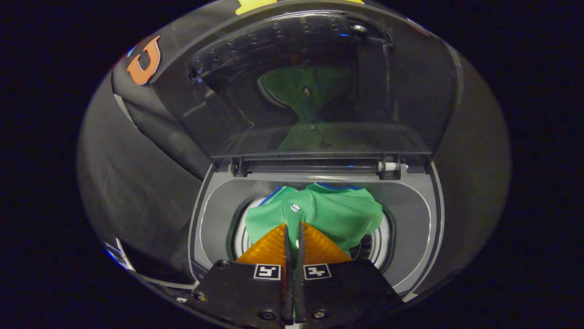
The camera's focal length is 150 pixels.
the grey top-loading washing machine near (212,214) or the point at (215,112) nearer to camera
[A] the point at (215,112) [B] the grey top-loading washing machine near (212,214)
A

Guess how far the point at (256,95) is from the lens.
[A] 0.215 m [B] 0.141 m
B

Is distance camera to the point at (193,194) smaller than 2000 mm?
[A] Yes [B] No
A

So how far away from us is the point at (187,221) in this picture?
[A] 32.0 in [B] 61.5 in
A

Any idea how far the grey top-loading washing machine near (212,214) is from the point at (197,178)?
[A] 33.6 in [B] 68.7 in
A

